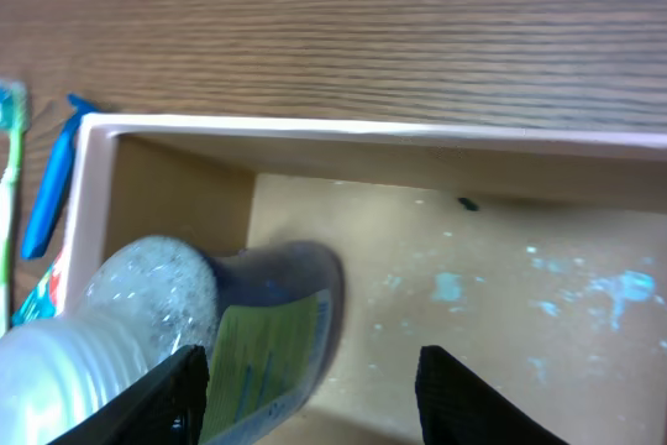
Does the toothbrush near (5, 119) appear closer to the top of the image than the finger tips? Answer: Yes.
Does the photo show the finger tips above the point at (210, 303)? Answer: No.
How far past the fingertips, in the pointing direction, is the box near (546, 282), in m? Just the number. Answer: 0.061
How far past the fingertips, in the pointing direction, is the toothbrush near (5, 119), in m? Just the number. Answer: 0.203
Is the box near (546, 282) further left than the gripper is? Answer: No.
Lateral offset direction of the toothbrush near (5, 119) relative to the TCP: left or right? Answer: left
